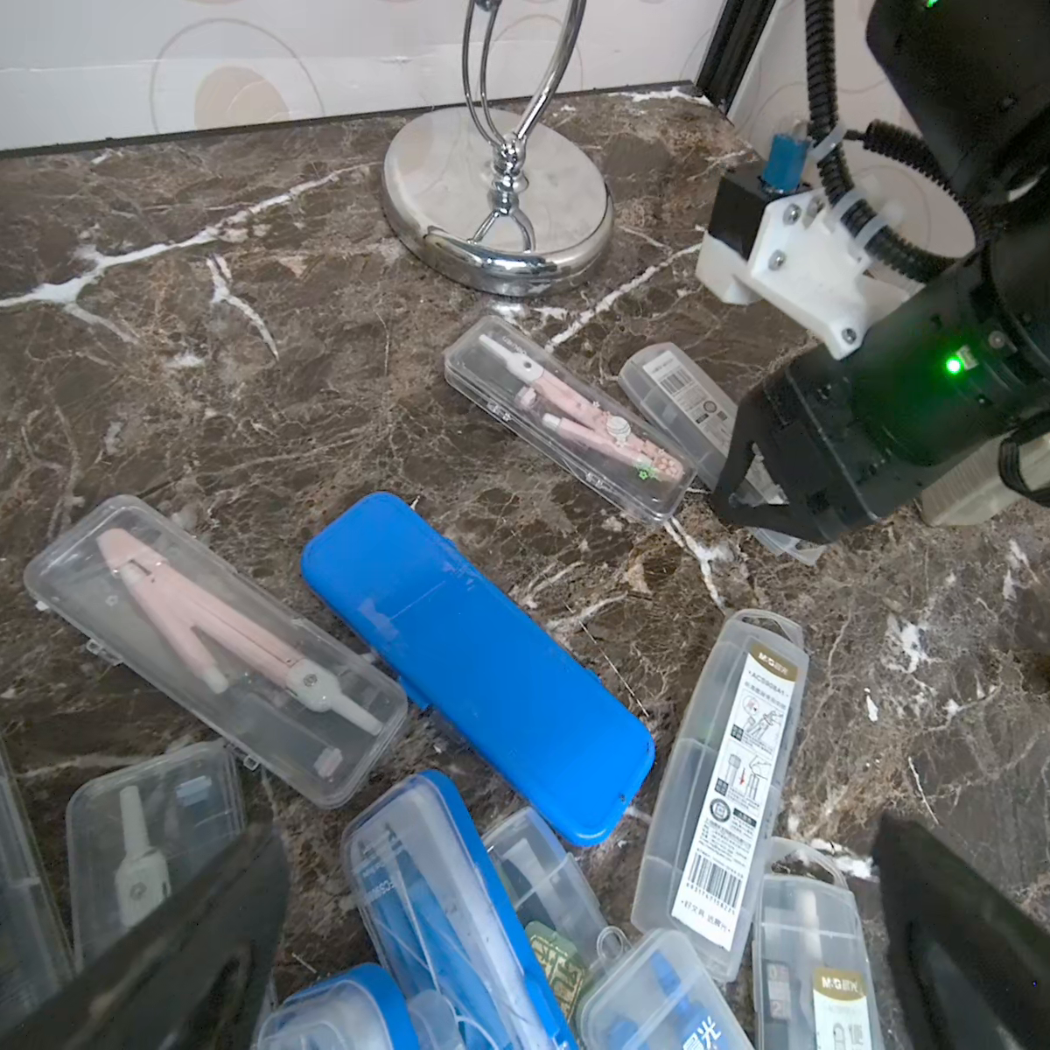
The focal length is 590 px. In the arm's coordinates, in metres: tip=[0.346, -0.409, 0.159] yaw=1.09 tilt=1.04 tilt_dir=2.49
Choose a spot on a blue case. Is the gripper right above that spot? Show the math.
Blue case: at (472, 664)
Spot straight below the gripper: (490, 881)
Offset right in the picture ≈ -0.008 m
Offset up in the picture ≈ 0.069 m
Picture right, in the arm's axes = (cos(yaw), sin(yaw)) = (cos(1.09), sin(1.09)) = (0.462, 0.887)
Picture up, in the arm's axes = (-sin(yaw), cos(yaw)) = (-0.887, 0.462)
Move = offset right × picture right + offset up × picture up = -0.008 × (0.462, 0.887) + 0.069 × (-0.887, 0.462) = (-0.065, 0.025) m
New position = tip + move = (0.346, -0.409) + (-0.065, 0.025) = (0.281, -0.384) m
Distance to move = √((-0.065)² + 0.025²) = 0.070 m
Lined up (within 0.02 m)? 0.070 ≥ 0.02, so no
